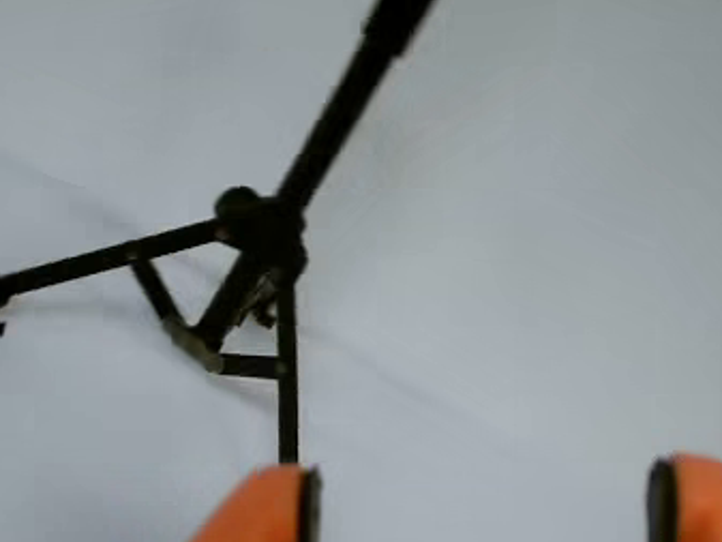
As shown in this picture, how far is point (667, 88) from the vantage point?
1.243ft

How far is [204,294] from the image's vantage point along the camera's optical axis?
1.316ft

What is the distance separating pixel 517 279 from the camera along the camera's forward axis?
425mm

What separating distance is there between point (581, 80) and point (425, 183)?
0.098 metres

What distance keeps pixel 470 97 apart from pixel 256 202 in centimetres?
14.3

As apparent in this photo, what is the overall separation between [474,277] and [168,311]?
0.181 metres

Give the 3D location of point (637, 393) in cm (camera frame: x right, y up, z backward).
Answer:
(17.4, -7.7, -44.7)

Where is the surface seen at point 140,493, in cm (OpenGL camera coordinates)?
(-8.7, -8.8, -29.0)

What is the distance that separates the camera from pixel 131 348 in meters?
0.354

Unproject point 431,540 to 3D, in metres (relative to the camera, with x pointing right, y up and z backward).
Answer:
(0.036, -0.137, -0.362)

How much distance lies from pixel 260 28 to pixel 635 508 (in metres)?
0.382

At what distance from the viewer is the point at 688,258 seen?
0.412m

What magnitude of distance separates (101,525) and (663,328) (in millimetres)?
325

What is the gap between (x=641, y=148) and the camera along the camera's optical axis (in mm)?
392

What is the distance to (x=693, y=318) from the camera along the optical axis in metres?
0.426

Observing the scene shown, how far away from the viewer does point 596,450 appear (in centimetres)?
46.4

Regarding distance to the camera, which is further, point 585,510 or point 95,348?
point 585,510

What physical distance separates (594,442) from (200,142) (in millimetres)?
304

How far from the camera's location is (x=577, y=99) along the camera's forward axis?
384mm
